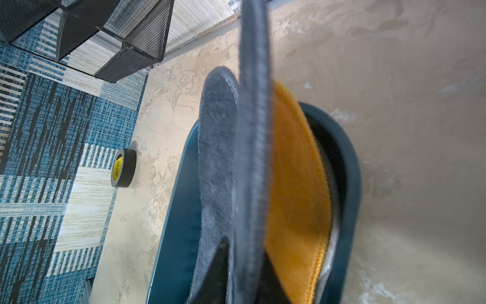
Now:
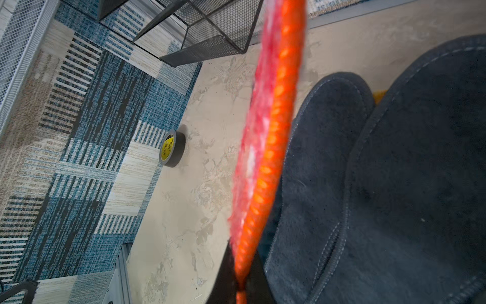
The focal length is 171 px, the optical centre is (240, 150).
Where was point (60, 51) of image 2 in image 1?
out of view
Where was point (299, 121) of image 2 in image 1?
[200, 120]
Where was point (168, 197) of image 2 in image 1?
[124, 220]
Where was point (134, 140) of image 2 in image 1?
[82, 166]
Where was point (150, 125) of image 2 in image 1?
[100, 147]
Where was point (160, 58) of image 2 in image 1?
[94, 75]
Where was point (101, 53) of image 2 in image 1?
[25, 77]
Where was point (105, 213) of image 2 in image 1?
[58, 251]
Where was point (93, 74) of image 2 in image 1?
[19, 101]
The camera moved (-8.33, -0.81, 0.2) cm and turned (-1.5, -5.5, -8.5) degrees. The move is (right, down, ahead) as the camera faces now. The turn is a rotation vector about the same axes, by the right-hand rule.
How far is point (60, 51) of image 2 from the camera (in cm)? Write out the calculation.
In image 1: out of view, so can't triangulate
Estimated depth ≈ 43.2 cm
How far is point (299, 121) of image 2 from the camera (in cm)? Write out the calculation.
In image 1: (200, 120)
Lens distortion: small
With the camera's turn undone = (200, 120) rotated by (1.5, 5.5, 8.5) degrees = (222, 112)
Disparity in x = 222 - 299 = -77 px
Pixels from centre = 222 - 240 = -18 px
Depth = (focal length × move right - pixels from centre × move ahead) / disparity = (171 × (-8.33) - (-18) × 0.2) / (-77) = (-1424.43 - (-3.6)) / (-77) = -1420.83 / (-77) = 18.5 cm
